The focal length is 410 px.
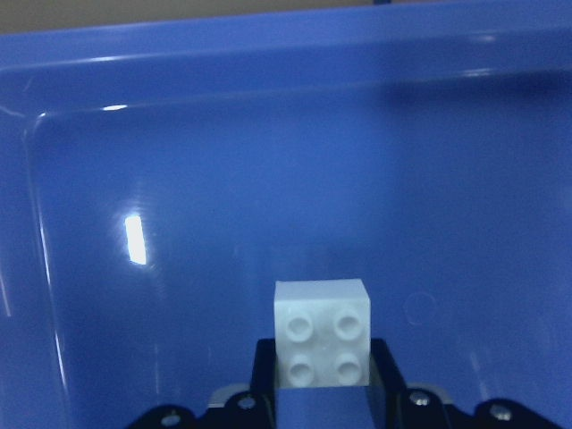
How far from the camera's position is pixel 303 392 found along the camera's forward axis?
0.615 ft

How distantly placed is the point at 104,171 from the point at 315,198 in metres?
0.090

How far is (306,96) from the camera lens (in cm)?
17.6

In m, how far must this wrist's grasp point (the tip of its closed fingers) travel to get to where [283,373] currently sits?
0.024

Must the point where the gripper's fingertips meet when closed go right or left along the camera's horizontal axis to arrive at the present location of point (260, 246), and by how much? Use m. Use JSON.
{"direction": "left", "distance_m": 0.025}

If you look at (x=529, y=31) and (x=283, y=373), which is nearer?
(x=283, y=373)

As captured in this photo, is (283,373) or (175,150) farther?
(175,150)

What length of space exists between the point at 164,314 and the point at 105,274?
0.099 ft

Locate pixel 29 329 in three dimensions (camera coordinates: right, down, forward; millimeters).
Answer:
(-111, 48, 177)

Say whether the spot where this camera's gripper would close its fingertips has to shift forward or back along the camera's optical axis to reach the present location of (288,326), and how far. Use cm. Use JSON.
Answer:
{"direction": "back", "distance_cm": 1.9}

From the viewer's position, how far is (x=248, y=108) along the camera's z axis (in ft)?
0.576

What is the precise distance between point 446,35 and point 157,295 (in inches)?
6.30

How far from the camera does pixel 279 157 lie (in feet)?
0.583

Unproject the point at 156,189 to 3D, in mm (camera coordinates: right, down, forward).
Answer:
(-56, -12, 176)

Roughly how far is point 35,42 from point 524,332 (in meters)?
0.231

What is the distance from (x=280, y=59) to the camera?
167 mm

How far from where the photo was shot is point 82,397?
0.595 ft

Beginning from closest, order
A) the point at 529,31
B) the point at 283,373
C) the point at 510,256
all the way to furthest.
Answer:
the point at 283,373
the point at 529,31
the point at 510,256

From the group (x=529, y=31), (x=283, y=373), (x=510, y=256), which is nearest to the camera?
(x=283, y=373)

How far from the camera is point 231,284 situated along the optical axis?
0.595ft

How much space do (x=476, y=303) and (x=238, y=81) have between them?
0.472 ft

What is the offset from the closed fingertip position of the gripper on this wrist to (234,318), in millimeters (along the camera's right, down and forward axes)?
(-36, -12, 22)

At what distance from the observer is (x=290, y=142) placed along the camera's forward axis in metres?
0.177

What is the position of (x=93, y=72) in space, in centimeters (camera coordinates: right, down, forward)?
(-7.7, -5.6, 16.3)

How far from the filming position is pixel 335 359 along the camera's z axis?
0.143 metres

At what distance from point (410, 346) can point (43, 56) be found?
189 millimetres
